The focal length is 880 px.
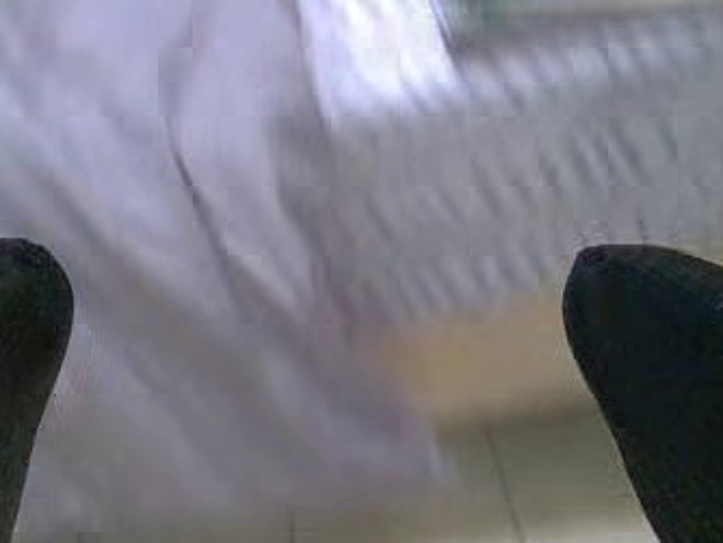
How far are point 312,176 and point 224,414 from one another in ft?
0.426

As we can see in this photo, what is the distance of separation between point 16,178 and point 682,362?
0.392 meters

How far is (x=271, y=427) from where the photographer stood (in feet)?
1.480

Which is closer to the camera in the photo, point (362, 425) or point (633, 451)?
point (633, 451)

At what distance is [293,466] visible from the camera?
0.462 meters

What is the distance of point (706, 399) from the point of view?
0.263 ft

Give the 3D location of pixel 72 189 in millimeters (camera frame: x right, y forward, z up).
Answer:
(-143, 422, 41)

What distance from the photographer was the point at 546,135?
45.2 cm

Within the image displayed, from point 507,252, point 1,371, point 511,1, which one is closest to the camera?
point 1,371

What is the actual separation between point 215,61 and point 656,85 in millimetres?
219

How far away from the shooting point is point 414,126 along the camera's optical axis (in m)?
0.434

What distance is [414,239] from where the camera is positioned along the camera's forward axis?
48.8cm

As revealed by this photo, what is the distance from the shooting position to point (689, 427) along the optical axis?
0.273 feet

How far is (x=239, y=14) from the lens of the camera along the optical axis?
1.485ft

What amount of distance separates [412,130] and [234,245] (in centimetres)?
11.0

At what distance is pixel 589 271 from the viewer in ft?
0.351

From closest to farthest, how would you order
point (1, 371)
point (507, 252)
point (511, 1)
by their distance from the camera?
1. point (1, 371)
2. point (511, 1)
3. point (507, 252)

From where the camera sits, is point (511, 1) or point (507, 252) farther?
point (507, 252)

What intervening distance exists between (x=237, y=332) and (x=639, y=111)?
0.232 meters

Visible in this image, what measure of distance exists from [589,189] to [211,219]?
0.667 feet

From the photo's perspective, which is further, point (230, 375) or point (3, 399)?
point (230, 375)

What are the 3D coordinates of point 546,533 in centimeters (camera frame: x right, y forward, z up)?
(14.8, 75.0, -21.1)

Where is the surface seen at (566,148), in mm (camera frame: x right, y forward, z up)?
(103, 460, 64)
